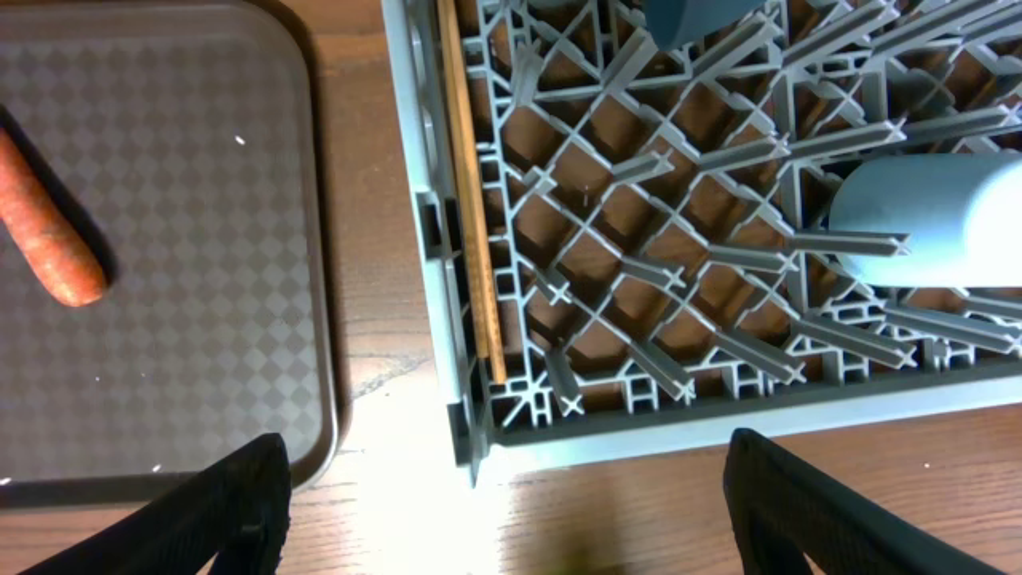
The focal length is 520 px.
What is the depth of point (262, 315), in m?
0.324
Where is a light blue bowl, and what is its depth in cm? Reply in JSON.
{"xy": [925, 216], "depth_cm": 24.1}
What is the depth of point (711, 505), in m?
0.352
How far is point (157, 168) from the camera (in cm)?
31.2
